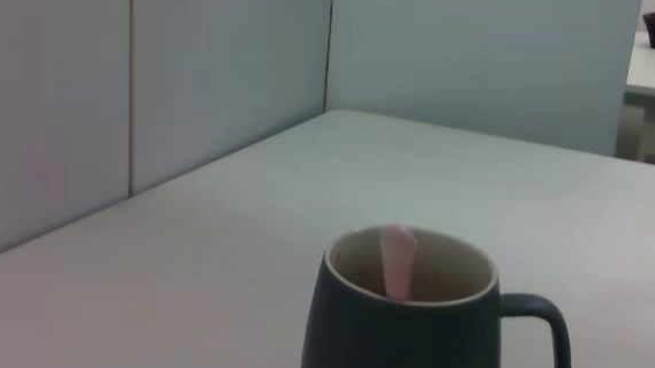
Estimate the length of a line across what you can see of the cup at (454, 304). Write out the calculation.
Actual size ≈ 11.1 cm
Opposite edges: (311, 304), (552, 304)
Apparent size = 552 − 311 = 241 px
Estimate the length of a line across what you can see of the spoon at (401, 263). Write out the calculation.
Actual size ≈ 1.6 cm
Opposite edges: (382, 263), (413, 263)
Apparent size = 413 − 382 = 31 px
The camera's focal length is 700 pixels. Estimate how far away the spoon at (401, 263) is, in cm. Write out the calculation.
Depth = focal length × actual size / apparent size = 700 × 1.6 / 31 = 36.1 cm
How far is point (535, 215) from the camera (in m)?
0.62
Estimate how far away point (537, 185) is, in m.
0.70
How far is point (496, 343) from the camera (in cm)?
30.9
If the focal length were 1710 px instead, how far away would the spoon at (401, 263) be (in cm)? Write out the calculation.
Depth = focal length × actual size / apparent size = 1710 × 1.6 / 31 = 88.3 cm
